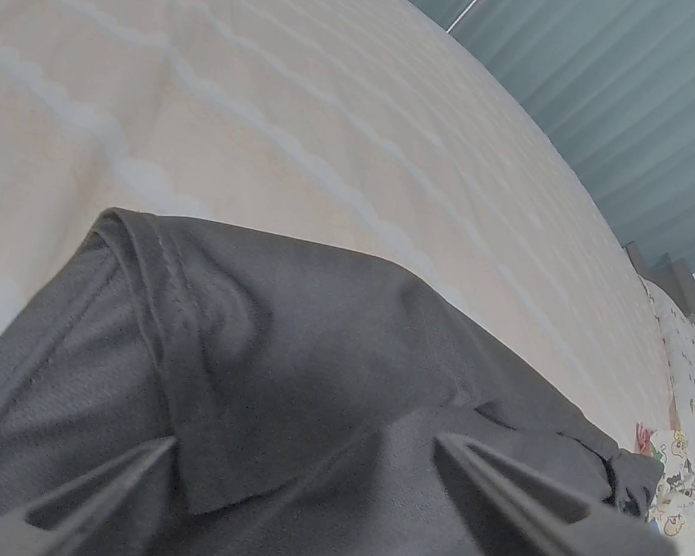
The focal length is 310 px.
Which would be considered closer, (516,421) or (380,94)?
(516,421)

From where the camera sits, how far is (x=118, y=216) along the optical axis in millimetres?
93

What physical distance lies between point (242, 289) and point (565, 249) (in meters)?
0.46

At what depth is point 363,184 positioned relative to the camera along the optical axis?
190 mm

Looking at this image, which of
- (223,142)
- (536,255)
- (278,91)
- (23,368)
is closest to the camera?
(23,368)

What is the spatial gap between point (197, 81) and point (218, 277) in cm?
12.9

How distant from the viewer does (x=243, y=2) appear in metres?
0.23

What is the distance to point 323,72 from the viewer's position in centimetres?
23.3

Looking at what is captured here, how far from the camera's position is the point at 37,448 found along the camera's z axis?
5.4 cm

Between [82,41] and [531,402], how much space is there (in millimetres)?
376

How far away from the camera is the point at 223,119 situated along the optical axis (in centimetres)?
15.0

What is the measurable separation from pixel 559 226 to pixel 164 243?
1.721ft

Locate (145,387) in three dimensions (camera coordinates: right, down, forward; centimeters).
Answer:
(-6.1, 3.3, 8.0)

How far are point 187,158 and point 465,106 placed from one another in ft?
1.42

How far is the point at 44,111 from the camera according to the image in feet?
0.31

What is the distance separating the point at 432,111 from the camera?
1.068 ft

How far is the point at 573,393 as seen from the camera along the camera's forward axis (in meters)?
0.25

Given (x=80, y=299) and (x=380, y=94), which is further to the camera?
(x=380, y=94)

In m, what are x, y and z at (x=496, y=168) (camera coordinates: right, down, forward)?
(0.184, -0.133, 0.361)

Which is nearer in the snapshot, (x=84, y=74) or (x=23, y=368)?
(x=23, y=368)

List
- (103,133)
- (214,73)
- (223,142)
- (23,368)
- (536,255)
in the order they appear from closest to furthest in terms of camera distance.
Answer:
(23,368) < (103,133) < (223,142) < (214,73) < (536,255)

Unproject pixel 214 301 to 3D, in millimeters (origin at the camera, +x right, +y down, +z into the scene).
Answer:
(-46, 8, 103)

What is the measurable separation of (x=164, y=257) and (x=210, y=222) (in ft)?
0.08
